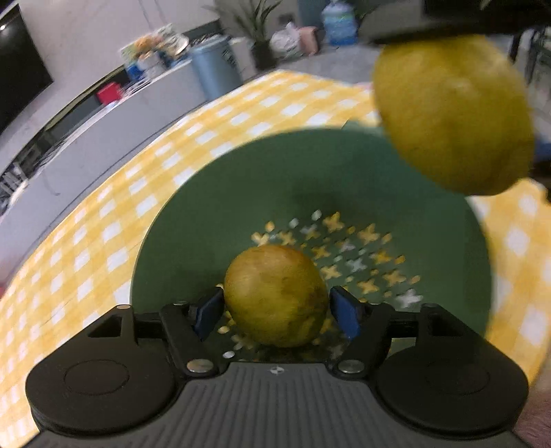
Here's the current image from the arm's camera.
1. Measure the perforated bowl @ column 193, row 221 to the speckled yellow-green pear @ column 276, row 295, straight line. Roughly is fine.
roughly 0.09 m
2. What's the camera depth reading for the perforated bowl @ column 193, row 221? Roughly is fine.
roughly 0.18 m
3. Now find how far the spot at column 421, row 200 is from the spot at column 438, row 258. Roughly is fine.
roughly 0.04 m
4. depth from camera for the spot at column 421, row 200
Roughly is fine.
roughly 0.15 m
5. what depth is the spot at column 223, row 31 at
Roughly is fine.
roughly 1.46 m
